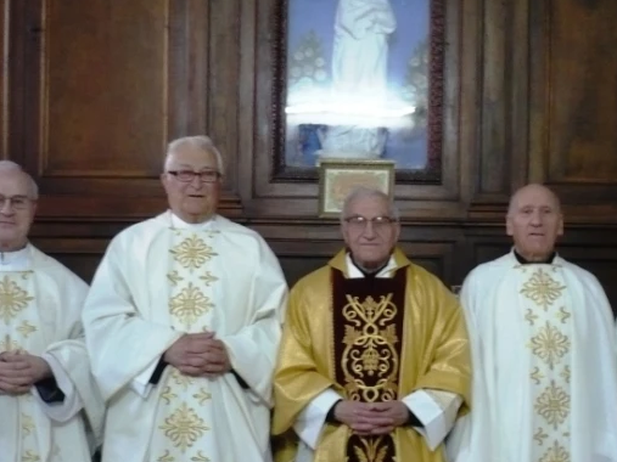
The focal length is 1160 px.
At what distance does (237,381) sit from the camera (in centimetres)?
486

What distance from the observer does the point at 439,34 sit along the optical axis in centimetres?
647

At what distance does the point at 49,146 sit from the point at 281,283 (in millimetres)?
2022

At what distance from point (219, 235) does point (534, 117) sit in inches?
85.9

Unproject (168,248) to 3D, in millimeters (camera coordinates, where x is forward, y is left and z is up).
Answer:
(5001, 598, -76)

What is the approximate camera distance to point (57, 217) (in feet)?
20.7

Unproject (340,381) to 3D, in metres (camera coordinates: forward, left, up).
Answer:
(4.81, -0.13, -0.62)

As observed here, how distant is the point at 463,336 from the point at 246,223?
1.86 m

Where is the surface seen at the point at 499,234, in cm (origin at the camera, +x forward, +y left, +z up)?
(634, -105, -2)

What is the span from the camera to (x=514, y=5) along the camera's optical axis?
6.39 m

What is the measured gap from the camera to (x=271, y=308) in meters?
4.96

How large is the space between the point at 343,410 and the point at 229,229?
100cm

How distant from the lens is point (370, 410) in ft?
15.2

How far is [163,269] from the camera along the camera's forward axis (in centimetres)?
496

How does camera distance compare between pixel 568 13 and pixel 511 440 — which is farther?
pixel 568 13

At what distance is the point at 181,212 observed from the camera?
5.05 meters

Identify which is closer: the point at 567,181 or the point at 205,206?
the point at 205,206

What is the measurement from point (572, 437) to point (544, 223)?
919 mm

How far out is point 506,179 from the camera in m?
6.38

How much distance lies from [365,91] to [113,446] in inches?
105

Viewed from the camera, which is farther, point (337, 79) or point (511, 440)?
point (337, 79)
